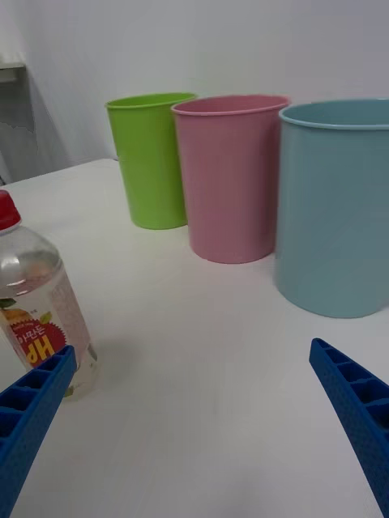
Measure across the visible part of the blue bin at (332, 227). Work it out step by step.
Physical size ~ 25.9 cm
Edges: (331, 101), (331, 316)
Size in pixels = 316 - 101 = 215 px
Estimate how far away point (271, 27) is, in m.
0.499
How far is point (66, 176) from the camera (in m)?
0.968
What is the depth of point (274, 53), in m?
0.512
